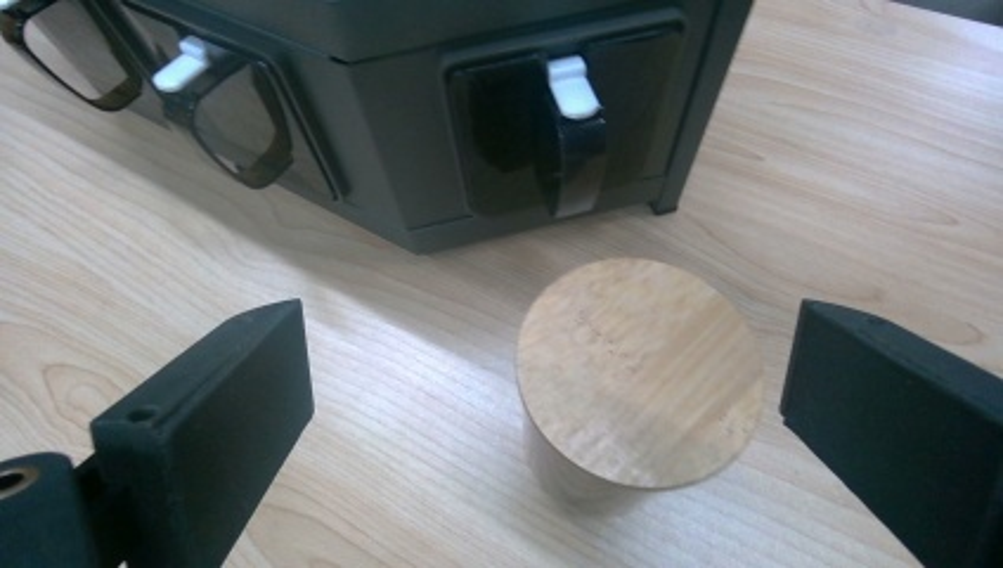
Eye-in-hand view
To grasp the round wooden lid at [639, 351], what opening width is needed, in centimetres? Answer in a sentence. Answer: For the round wooden lid at [639, 351], the width is 6.0cm.
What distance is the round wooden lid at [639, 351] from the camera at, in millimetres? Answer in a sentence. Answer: The round wooden lid at [639, 351] appears at a camera distance of 131mm.
